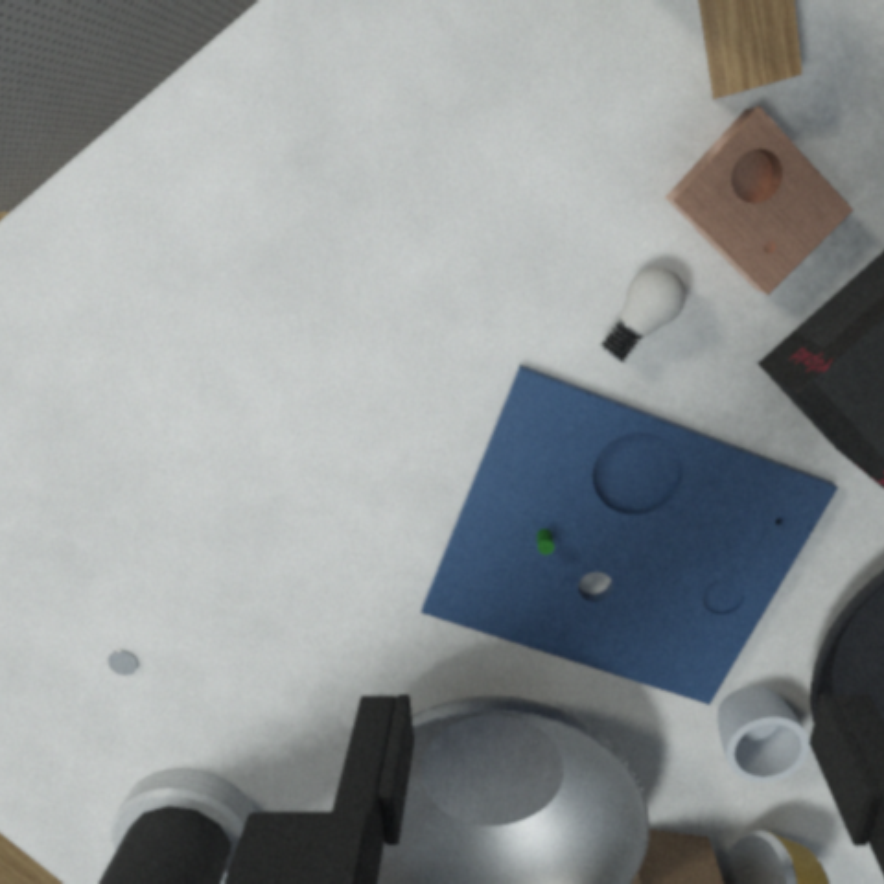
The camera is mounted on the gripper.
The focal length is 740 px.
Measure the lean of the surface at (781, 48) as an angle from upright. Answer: 90 deg
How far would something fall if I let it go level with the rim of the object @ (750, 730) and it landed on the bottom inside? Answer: 3 cm
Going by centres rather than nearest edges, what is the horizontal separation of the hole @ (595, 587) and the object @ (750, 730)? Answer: 14 cm
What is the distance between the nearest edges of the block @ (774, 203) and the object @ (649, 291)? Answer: 2 cm
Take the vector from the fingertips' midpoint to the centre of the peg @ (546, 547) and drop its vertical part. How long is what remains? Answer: 11 cm
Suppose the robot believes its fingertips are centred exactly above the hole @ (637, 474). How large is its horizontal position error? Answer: 9 cm
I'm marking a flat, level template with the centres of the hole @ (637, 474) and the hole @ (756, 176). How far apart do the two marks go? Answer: 16 cm
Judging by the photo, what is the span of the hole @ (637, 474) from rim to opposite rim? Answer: 5 cm
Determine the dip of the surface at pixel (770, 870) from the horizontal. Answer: 90 deg
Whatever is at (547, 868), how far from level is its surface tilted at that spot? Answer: 41 deg
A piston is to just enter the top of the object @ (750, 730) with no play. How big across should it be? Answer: 4 cm
